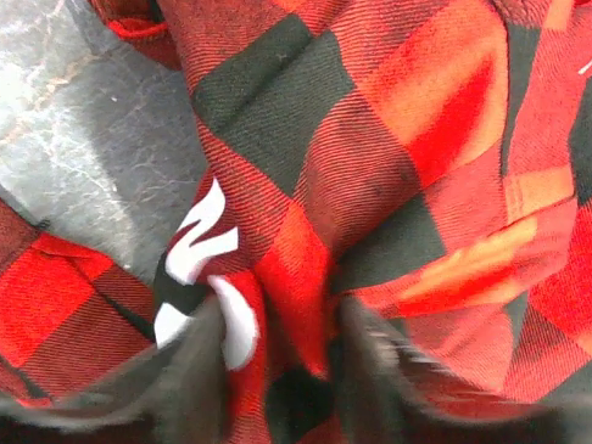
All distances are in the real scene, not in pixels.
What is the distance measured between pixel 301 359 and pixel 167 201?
0.259 ft

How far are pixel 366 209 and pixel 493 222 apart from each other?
3.9 cm

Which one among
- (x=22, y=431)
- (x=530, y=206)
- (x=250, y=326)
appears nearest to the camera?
(x=22, y=431)

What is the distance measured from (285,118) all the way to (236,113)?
0.038 feet

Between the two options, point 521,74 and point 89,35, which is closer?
point 521,74

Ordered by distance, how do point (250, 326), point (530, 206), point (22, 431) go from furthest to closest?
point (530, 206) > point (250, 326) > point (22, 431)

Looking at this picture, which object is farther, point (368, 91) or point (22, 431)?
point (368, 91)

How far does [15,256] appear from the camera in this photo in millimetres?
142

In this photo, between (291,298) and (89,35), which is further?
(89,35)

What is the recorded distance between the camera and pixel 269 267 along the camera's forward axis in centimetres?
11.6

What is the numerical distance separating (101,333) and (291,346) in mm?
73

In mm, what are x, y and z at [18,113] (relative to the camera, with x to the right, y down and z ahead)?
(-86, -34, 147)

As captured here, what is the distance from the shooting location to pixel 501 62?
12.2cm

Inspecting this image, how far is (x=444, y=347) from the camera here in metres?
0.145

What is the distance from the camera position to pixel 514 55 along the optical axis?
0.406 feet

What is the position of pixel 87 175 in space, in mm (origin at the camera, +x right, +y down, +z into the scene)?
(-69, -15, 157)

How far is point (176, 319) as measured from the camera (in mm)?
129

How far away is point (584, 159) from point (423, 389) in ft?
0.474

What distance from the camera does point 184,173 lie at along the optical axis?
172mm

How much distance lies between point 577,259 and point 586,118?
51mm

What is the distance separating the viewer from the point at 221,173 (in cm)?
11.1

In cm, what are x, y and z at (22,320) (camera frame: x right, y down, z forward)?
(-8.4, 3.0, 14.3)

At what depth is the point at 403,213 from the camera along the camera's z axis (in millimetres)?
130
